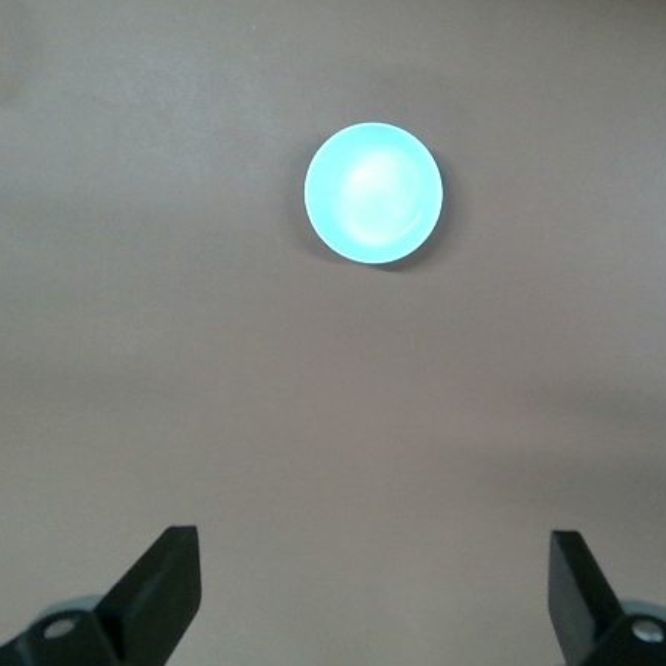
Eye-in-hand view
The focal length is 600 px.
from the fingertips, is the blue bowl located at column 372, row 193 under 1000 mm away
Yes.
